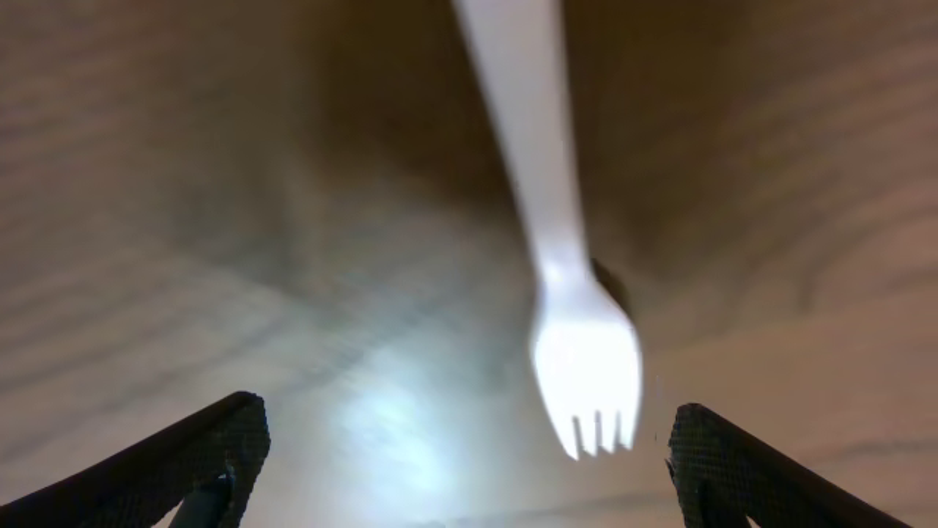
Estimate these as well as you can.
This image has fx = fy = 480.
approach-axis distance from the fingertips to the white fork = 34 millimetres
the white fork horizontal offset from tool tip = right: 31 millimetres
